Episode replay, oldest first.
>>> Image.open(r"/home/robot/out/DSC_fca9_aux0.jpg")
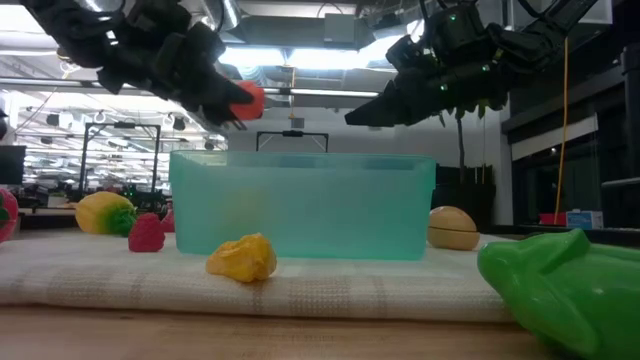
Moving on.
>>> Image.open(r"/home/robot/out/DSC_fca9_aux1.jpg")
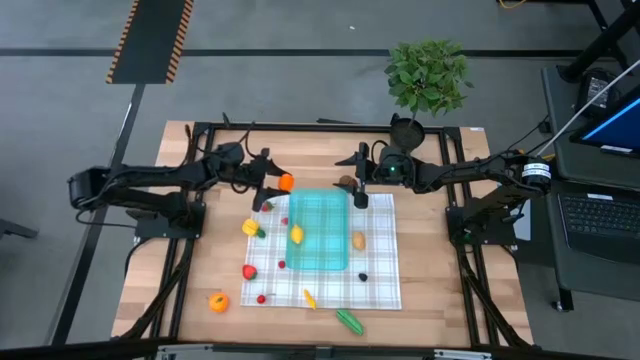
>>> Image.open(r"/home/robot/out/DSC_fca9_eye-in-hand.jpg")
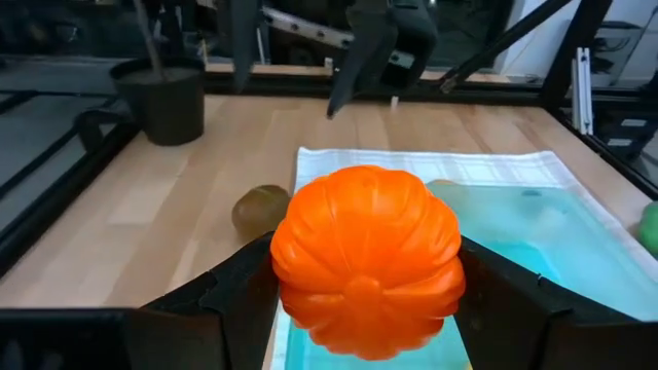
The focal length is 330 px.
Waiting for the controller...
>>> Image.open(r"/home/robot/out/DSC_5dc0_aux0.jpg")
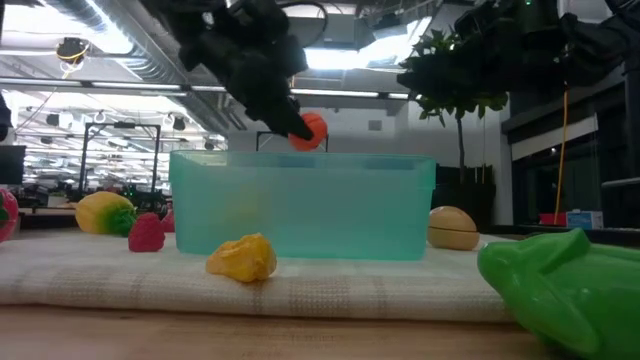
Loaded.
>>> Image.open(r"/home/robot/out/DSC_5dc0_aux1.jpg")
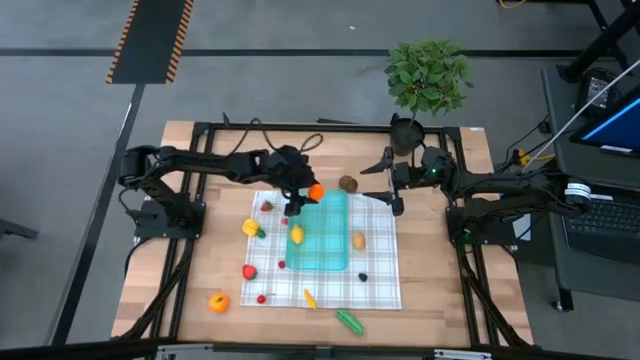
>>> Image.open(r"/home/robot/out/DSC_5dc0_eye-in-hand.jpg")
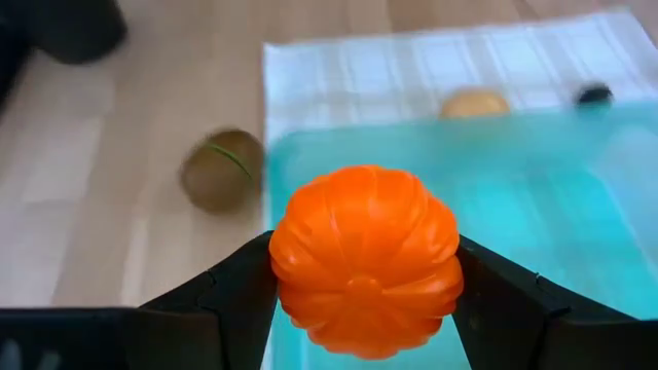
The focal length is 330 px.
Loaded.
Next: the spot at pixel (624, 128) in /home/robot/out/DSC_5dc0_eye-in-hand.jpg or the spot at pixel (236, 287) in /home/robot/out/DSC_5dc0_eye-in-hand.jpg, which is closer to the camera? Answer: The spot at pixel (236, 287) in /home/robot/out/DSC_5dc0_eye-in-hand.jpg.
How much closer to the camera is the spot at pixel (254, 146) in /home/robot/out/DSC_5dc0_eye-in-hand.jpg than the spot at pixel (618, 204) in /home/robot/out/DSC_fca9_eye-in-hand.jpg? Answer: 17.5 cm.
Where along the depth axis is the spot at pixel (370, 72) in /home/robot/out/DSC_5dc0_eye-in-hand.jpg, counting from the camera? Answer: 31.8 cm.
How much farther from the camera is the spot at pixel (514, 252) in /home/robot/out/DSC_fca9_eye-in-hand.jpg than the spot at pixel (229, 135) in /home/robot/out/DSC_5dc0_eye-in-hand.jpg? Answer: 10.3 cm.
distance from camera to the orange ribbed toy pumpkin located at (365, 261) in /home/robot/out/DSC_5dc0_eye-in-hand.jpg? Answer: 8.0 cm.
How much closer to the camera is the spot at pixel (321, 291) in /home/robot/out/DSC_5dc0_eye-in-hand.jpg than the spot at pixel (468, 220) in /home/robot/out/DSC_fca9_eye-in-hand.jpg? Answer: 25.5 cm.
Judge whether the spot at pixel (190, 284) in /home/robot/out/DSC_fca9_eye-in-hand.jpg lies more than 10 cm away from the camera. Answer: No.
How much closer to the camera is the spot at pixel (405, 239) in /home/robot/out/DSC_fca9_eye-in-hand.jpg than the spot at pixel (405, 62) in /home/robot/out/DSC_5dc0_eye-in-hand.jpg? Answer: 24.5 cm.
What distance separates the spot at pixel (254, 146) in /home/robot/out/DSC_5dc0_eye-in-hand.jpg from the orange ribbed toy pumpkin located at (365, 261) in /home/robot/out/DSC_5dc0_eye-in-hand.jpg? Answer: 17.9 cm.
